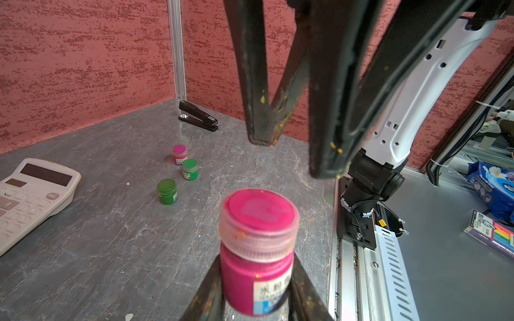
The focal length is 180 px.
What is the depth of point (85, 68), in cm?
50.4
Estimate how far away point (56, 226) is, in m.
0.292
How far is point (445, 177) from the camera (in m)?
0.582
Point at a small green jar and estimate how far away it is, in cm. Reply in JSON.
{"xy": [166, 186], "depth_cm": 35.0}
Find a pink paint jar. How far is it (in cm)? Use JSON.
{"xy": [259, 217], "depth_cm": 6.9}
